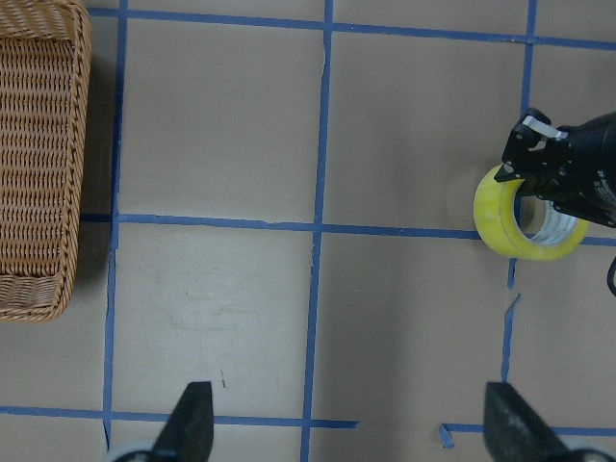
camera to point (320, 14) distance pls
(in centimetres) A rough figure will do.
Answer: 53 cm, roughly.
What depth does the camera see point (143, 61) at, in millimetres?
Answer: It's about 520 mm away.
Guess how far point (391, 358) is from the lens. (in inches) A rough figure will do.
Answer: I'd say 21 in.
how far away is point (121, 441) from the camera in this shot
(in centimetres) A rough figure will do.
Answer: Maybe 54 cm.
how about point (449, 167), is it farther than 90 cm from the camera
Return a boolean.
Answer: False
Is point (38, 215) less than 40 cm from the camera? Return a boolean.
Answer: False
